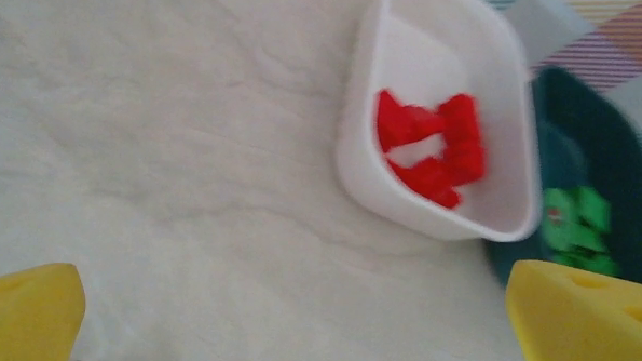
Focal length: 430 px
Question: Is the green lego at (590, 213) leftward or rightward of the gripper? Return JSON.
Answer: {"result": "right"}

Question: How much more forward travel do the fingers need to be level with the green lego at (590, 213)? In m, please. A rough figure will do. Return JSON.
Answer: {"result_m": 0.25}

